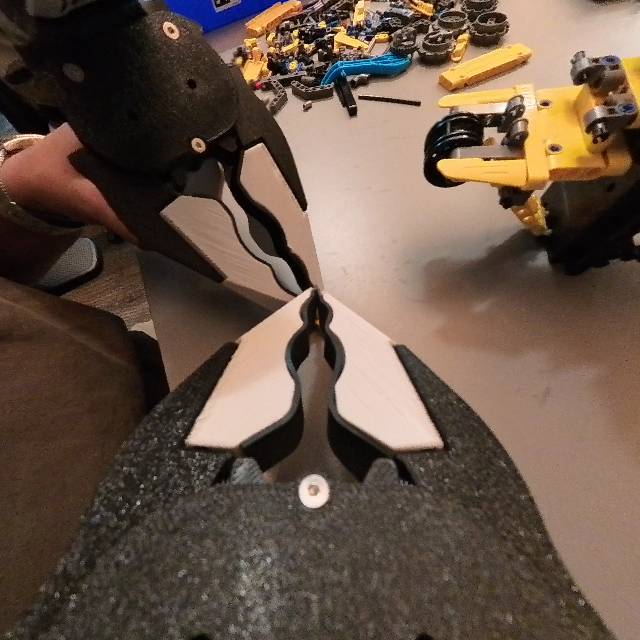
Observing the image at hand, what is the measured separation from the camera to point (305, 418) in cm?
15.8

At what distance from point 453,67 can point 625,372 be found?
32.9 cm

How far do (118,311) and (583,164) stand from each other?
4.575 ft

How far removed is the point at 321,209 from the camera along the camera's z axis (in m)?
0.226

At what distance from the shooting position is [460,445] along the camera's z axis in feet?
0.210

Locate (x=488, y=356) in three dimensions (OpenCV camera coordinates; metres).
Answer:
(0.100, 0.022, 0.160)

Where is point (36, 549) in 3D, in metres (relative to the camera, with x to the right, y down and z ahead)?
(-0.111, 0.090, 0.105)

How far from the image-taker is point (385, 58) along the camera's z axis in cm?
29.2

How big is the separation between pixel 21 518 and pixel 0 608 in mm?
26

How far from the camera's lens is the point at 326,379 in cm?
16.6

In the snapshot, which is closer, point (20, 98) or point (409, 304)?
point (409, 304)

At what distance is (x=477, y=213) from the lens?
0.204 meters

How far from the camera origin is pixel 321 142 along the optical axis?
262mm

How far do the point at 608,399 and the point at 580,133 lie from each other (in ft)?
0.442

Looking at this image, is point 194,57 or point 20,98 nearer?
point 194,57

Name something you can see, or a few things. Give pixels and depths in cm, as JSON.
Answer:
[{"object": "yellow-and-black model", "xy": [554, 166], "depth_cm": 12.2}]

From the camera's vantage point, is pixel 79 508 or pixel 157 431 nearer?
pixel 157 431

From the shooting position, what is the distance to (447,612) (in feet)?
0.127
